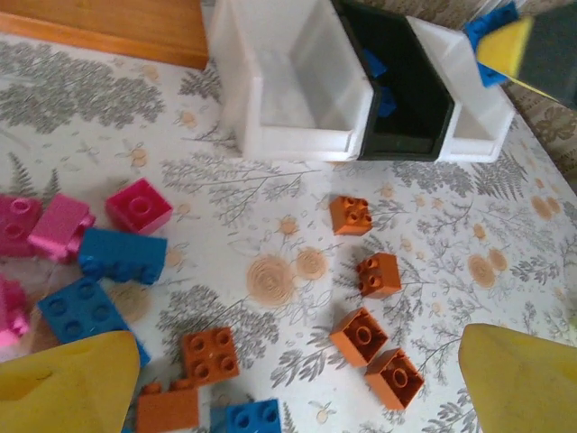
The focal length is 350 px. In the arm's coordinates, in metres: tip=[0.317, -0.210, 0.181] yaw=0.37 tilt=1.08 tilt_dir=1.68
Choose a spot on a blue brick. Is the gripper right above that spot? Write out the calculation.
Blue brick: pixel (78, 311)
Spot straight below the gripper: (196, 393)
Error right in the image ≈ -0.070 m
Error up in the image ≈ 0.040 m
Image right, in the arm's axes = (cos(yaw), sin(yaw)) = (cos(0.37), sin(0.37)) = (0.932, 0.362)
Image up, in the arm's axes = (-sin(yaw), cos(yaw)) = (-0.362, 0.932)
Move = error right * image right + error up * image up = -0.070 * (0.932, 0.362) + 0.040 * (-0.362, 0.932) = (-0.080, 0.012) m
Target = tip + move = (0.317, -0.210) + (-0.080, 0.012) = (0.237, -0.198) m
Length of the move = sqrt((-0.080)^2 + 0.012^2) = 0.081 m
Lined up (within 0.02 m)? 0.081 >= 0.02, so no
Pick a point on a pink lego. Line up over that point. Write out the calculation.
Pink lego: pixel (137, 207)
Spot straight below the gripper: (196, 393)
Error right in the image ≈ -0.055 m
Error up in the image ≈ 0.113 m
Image right, in the arm's axes = (cos(yaw), sin(yaw)) = (cos(0.37), sin(0.37)) = (0.932, 0.362)
Image up, in the arm's axes = (-sin(yaw), cos(yaw)) = (-0.362, 0.932)
Move = error right * image right + error up * image up = -0.055 * (0.932, 0.362) + 0.113 * (-0.362, 0.932) = (-0.092, 0.085) m
Target = tip + move = (0.317, -0.210) + (-0.092, 0.085) = (0.225, -0.125) m
Length of the move = sqrt((-0.092)^2 + 0.085^2) = 0.125 m
Lined up before the move (within 0.02 m)? 0.125 >= 0.02, so no
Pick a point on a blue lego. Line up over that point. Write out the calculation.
Blue lego: pixel (119, 256)
Spot straight below the gripper: (196, 393)
Error right in the image ≈ -0.057 m
Error up in the image ≈ 0.072 m
Image right, in the arm's axes = (cos(yaw), sin(yaw)) = (cos(0.37), sin(0.37)) = (0.932, 0.362)
Image up, in the arm's axes = (-sin(yaw), cos(yaw)) = (-0.362, 0.932)
Move = error right * image right + error up * image up = -0.057 * (0.932, 0.362) + 0.072 * (-0.362, 0.932) = (-0.079, 0.046) m
Target = tip + move = (0.317, -0.210) + (-0.079, 0.046) = (0.238, -0.164) m
Length of the move = sqrt((-0.079)^2 + 0.046^2) = 0.091 m
Lined up before the move (within 0.02 m)? 0.091 >= 0.02, so no
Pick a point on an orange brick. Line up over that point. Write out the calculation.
Orange brick: pixel (359, 337)
Spot straight below the gripper: (196, 393)
Error right in the image ≈ 0.119 m
Error up in the image ≈ 0.044 m
Image right, in the arm's axes = (cos(yaw), sin(yaw)) = (cos(0.37), sin(0.37)) = (0.932, 0.362)
Image up, in the arm's axes = (-sin(yaw), cos(yaw)) = (-0.362, 0.932)
Move = error right * image right + error up * image up = 0.119 * (0.932, 0.362) + 0.044 * (-0.362, 0.932) = (0.095, 0.084) m
Target = tip + move = (0.317, -0.210) + (0.095, 0.084) = (0.412, -0.126) m
Length of the move = sqrt(0.095^2 + 0.084^2) = 0.127 m
Lined up before the move (within 0.02 m)? 0.127 >= 0.02, so no
